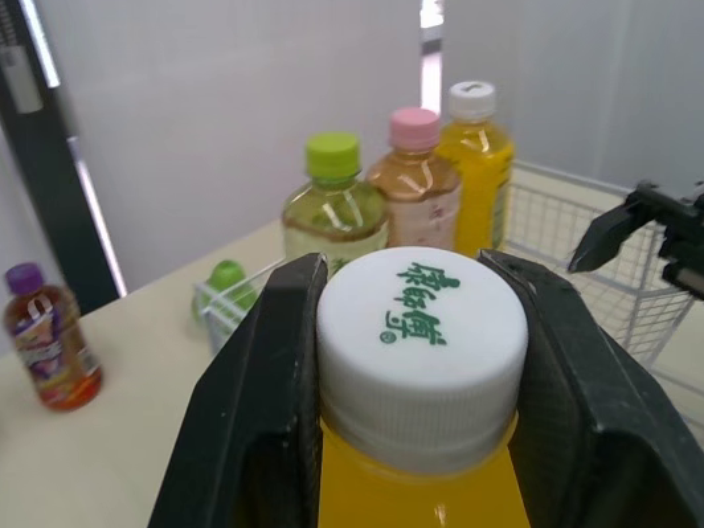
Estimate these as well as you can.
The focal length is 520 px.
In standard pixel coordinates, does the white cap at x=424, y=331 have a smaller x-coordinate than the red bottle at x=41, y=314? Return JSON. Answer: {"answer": "no"}
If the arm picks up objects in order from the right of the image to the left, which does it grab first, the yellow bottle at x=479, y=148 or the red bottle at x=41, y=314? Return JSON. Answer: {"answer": "the yellow bottle"}
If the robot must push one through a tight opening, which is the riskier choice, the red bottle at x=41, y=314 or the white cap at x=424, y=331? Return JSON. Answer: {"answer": "the red bottle"}
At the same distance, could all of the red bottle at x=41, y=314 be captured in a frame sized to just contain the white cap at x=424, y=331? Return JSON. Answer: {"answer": "no"}
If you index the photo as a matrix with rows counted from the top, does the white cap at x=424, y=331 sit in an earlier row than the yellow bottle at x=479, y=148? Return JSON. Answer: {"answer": "no"}
